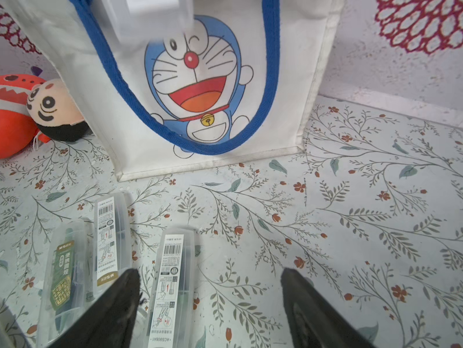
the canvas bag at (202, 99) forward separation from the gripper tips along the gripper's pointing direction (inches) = 7.8
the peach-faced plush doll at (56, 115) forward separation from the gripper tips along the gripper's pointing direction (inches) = 11.4
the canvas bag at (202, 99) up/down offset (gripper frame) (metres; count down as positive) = -0.052
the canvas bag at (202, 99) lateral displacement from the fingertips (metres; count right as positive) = -0.013
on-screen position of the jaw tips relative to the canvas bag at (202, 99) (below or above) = below
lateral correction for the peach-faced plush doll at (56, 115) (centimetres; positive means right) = -28.2
